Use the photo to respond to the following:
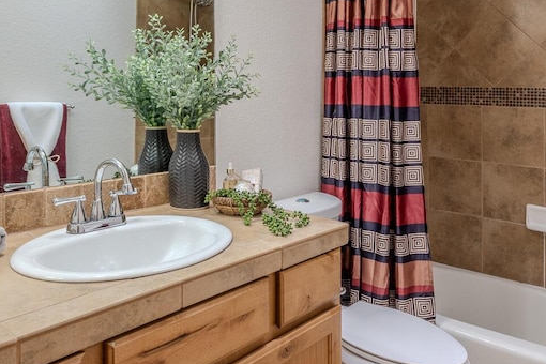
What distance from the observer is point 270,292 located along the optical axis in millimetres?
1239

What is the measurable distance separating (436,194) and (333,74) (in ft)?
3.91

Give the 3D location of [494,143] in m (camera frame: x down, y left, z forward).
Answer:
(-0.21, -1.24, 2.80)

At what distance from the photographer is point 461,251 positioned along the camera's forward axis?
2.97 m

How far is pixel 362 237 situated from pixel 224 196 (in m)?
0.85

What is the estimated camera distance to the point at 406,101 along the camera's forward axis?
82.0 inches

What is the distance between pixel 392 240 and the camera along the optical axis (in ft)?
7.03

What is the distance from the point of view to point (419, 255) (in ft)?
6.86

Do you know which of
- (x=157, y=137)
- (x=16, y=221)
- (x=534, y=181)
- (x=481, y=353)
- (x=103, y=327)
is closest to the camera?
(x=103, y=327)

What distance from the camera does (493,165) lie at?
281 cm

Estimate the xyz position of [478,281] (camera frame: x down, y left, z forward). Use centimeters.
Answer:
(56, -116, 284)

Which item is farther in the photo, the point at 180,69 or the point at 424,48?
the point at 424,48

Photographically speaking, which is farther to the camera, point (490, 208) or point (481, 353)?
point (490, 208)

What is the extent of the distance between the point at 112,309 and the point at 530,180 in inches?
96.9

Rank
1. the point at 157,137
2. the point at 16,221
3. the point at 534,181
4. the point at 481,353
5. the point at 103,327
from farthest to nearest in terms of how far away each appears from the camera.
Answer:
1. the point at 534,181
2. the point at 481,353
3. the point at 157,137
4. the point at 16,221
5. the point at 103,327

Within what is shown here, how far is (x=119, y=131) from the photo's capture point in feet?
5.19

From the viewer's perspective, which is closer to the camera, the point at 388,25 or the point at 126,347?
the point at 126,347

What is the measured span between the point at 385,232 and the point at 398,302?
0.30m

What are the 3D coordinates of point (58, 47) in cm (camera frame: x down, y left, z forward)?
(-38, 61, 141)

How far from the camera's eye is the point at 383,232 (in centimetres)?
212

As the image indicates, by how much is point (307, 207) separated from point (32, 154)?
1.01m

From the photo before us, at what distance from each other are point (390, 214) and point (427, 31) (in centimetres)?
143

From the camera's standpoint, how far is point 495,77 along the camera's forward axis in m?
2.76
